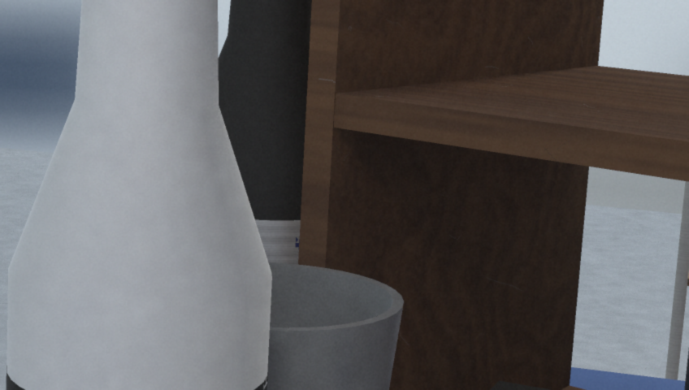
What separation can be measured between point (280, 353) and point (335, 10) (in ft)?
0.481

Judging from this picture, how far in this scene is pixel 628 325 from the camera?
134.26 inches

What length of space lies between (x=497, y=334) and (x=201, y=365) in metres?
0.316

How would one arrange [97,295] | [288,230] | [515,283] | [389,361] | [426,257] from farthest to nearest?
[515,283], [426,257], [288,230], [389,361], [97,295]

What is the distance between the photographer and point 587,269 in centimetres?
396.9

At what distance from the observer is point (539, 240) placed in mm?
627

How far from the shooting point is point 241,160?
50.2 centimetres

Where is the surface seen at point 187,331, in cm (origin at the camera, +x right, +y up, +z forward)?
(-3.3, -2.9, 30.3)

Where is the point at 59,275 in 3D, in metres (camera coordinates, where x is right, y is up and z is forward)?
(-0.060, -0.017, 0.303)

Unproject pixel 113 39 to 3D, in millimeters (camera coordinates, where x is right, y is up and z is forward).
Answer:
(-49, 33, 305)

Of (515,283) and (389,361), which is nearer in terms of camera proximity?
(389,361)

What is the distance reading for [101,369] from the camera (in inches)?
11.89

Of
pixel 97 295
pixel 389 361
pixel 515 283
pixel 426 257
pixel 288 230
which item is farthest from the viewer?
pixel 515 283

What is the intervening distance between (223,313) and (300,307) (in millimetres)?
135

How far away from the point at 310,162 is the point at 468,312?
126 mm

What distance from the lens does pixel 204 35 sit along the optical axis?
12.23 inches

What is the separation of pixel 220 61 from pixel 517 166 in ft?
0.484

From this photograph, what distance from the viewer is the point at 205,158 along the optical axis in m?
0.311

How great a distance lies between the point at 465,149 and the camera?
56.0cm

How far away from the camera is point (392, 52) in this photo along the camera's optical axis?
50.7cm

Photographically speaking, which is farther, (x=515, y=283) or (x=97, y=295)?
(x=515, y=283)

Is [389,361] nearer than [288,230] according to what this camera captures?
Yes

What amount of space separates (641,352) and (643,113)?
2.800m
